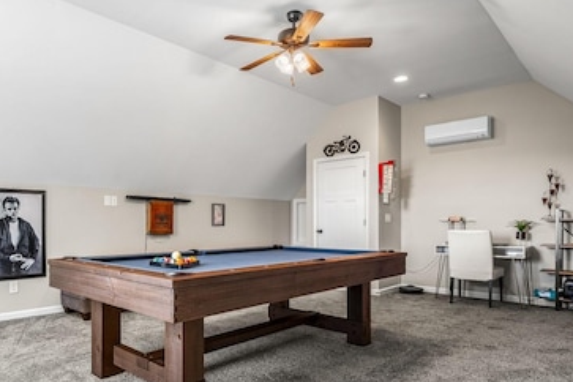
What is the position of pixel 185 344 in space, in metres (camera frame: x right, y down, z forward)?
(-0.53, 0.81, 2.10)

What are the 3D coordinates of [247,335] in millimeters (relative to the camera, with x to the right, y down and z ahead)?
(-318, 1107, 3151)

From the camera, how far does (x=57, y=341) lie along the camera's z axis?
328 cm

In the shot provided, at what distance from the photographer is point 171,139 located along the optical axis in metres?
5.09

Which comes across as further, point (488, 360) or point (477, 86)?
point (477, 86)

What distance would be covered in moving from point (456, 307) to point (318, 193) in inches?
96.4

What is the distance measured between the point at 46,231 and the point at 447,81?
5.18 m

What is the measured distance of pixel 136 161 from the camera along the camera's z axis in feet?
16.4

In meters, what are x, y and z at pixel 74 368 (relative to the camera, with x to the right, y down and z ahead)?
(-1.49, 1.25, 2.69)

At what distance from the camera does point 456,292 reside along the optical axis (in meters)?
6.37

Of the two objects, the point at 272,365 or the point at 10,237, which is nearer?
the point at 272,365

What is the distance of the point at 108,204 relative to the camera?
4.98 meters

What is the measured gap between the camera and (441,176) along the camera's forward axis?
6596 millimetres

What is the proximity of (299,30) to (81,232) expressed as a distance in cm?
331

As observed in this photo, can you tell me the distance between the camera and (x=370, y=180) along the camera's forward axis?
628 cm

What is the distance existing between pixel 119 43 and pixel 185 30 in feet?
2.05

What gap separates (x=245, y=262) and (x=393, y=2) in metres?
2.40

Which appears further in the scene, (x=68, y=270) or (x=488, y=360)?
(x=488, y=360)

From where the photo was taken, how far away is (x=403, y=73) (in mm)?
5413

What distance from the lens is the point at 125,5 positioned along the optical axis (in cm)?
337

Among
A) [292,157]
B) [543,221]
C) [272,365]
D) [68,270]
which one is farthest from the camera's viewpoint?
[292,157]

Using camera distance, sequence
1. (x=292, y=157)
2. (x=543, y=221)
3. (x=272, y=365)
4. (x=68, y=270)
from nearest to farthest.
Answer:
(x=68, y=270) < (x=272, y=365) < (x=543, y=221) < (x=292, y=157)

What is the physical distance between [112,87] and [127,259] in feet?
6.31
